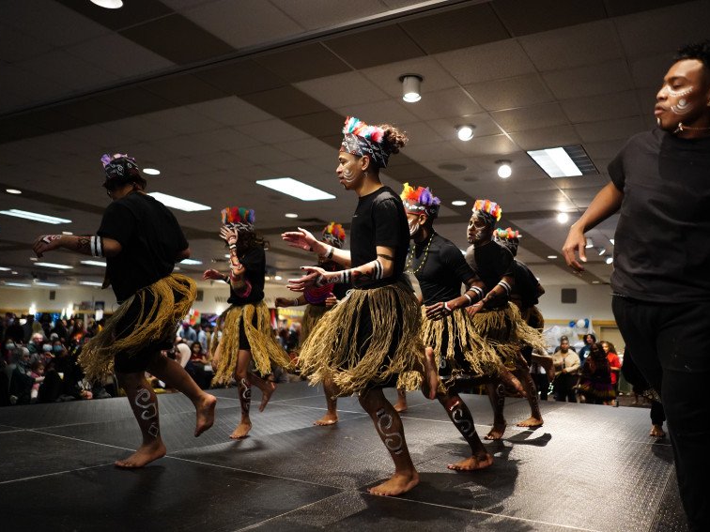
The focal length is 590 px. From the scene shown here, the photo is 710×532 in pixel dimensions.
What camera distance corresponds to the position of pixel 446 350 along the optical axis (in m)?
3.08

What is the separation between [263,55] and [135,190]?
2363 millimetres

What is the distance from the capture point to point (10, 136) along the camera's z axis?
7.00 meters

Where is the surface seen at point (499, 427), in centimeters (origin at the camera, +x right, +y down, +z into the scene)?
(89, 100, 363)

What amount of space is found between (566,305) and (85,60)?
18335mm

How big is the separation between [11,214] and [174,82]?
309 inches

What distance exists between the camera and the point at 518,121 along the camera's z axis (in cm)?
605

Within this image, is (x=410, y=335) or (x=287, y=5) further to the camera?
(x=287, y=5)

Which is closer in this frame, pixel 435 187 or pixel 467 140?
pixel 467 140

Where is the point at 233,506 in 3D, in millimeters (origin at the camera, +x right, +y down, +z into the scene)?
(-437, 866, 2131)

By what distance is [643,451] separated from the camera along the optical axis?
133 inches

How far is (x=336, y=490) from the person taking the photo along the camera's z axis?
2.37m

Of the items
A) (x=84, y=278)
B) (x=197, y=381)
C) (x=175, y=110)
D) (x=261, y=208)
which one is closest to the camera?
(x=175, y=110)

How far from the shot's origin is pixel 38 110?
618cm

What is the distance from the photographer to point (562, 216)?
406 inches

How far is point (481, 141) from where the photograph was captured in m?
6.69

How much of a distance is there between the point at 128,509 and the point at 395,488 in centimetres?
98

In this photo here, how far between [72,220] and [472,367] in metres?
10.9

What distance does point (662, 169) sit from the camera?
5.36ft

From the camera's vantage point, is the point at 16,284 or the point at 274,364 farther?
the point at 16,284

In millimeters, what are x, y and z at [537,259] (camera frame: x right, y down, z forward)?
(4765, -171, 15226)

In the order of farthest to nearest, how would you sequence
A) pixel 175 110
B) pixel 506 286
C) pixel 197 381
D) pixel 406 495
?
1. pixel 197 381
2. pixel 175 110
3. pixel 506 286
4. pixel 406 495

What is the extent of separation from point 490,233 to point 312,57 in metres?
2.15
